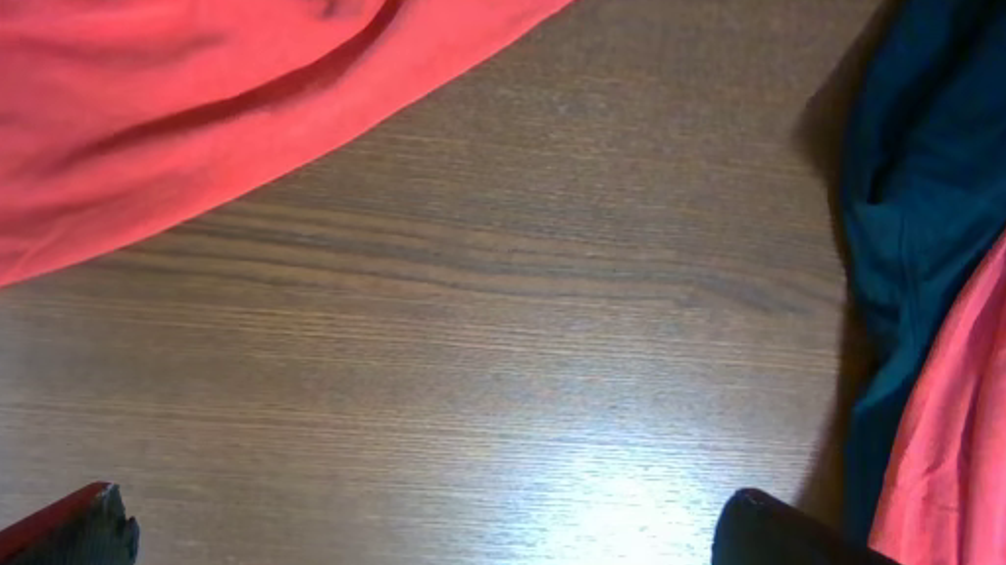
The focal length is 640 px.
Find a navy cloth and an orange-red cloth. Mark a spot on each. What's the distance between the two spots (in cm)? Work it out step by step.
Navy cloth: at (952, 118), depth ≈ 28.7 cm
Orange-red cloth: at (67, 83), depth ≈ 28.1 cm
Offset across the image ≈ 40.0 cm
Depth offset = 28.7 − 28.1 = 0.6 cm
Straight-line distance = √(offset across the image² + depth offset²) = √(40.0² + 0.6²) = 40.0 cm
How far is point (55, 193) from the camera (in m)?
0.286
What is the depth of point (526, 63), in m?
0.297
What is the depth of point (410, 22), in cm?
29.0
